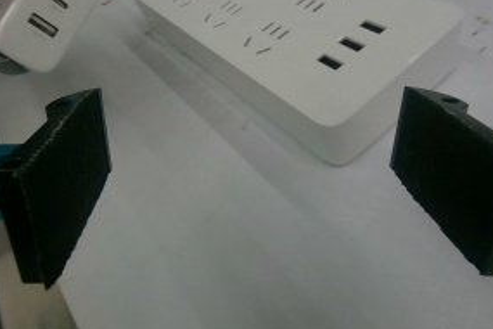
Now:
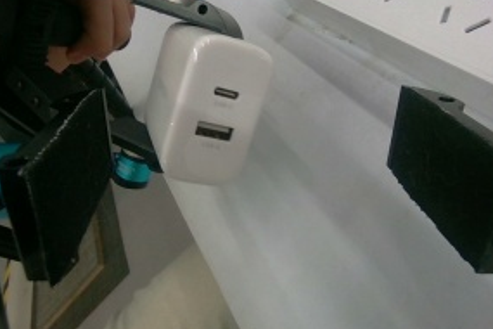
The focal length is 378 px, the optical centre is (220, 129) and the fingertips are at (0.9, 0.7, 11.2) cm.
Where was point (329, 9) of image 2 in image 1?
[175, 28]
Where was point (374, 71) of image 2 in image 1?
[202, 81]
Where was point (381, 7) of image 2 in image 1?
[210, 31]
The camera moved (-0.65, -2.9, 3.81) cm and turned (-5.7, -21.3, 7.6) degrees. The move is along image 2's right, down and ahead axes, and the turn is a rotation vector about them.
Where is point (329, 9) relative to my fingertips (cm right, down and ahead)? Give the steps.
In image 1: (175, 28)
Lens distortion: small
With the camera's turn undone = (175, 28) rotated by (5.7, 21.3, -7.6) degrees = (302, -19)
Shift in y = -19 − 9 = -28 px
Pixels from centre = -19 − 129 = -148 px
Depth = (focal length × move down − pixels from centre × move ahead) ÷ shift = (378 × (-2.9) − (-148) × 3.81) ÷ (-28) = (-1096.2 − (-563.88)) ÷ (-28) = -532.32 ÷ (-28) = 19.0 cm
Right of the camera = (x − centre x) × depth ÷ focal length = (329 − 220) × 19.0 ÷ 378 = 5.5 cm
Down from the camera = (y − centre y) × depth ÷ focal length = (9 − 129) × 19.0 ÷ 378 = -6.0 cm
Offset = (right, down, depth) − fingertips = (5.5, -6.0, 19.0) − (0.9, 0.7, 11.2) = (4.6, -6.7, 7.8) cm
Is that point where the fingertips would close? no
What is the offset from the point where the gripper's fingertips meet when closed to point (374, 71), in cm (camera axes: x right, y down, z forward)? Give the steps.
In image 1: (202, 81)
Lens distortion: small
With the camera's turn undone = (202, 81) rotated by (5.7, 21.3, -7.6) degrees = (338, 32)
Shift in y = 32 − 71 = -39 px
Pixels from centre = 32 − 129 = -97 px
Depth = (focal length × move down − pixels from centre × move ahead) ÷ shift = (378 × (-2.9) − (-97) × 3.81) ÷ (-39) = (-1096.2 − (-369.57)) ÷ (-39) = -726.63 ÷ (-39) = 18.6 cm
Right of the camera = (x − centre x) × depth ÷ focal length = (374 − 220) × 18.6 ÷ 378 = 7.6 cm
Down from the camera = (y − centre y) × depth ÷ focal length = (71 − 129) × 18.6 ÷ 378 = -2.9 cm
Offset = (right, down, depth) − fingertips = (7.6, -2.9, 18.6) − (0.9, 0.7, 11.2) = (6.7, -3.6, 7.4) cm
Is that point where the fingertips would close? no
